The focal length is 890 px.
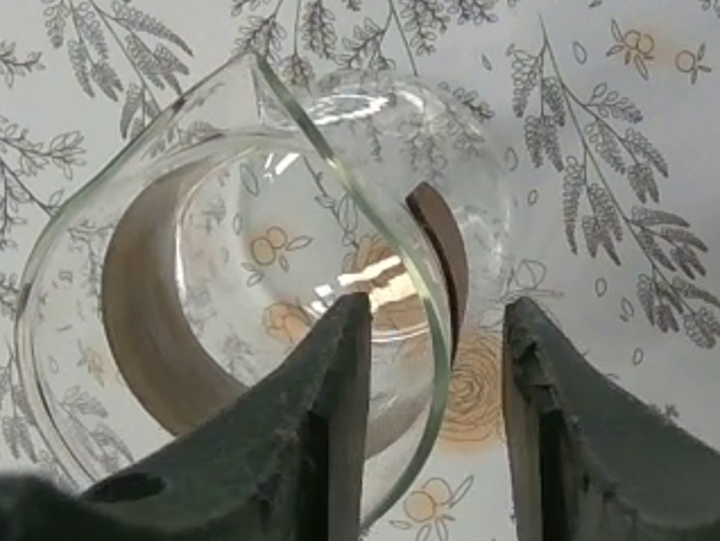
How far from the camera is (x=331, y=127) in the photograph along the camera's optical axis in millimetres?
270

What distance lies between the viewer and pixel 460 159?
0.264 metres

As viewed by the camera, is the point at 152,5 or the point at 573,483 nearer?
the point at 573,483

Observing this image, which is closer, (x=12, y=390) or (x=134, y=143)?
(x=134, y=143)

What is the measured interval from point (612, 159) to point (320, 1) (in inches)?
3.88

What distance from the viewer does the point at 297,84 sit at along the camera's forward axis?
268mm

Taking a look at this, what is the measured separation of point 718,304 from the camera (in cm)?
25.9

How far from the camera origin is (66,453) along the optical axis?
1.025 feet

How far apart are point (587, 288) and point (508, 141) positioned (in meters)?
0.051

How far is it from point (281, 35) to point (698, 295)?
0.485 feet

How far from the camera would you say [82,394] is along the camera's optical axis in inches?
12.02

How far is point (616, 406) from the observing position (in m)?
0.096

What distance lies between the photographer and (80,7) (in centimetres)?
27.6

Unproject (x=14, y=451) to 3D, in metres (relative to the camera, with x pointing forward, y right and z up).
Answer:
(0.317, -0.116, -0.061)

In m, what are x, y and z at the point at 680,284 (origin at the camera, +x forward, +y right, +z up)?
(0.260, 0.097, -0.004)

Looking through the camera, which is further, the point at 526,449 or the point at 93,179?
the point at 93,179

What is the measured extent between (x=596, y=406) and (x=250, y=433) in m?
0.037

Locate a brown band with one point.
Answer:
(268,268)
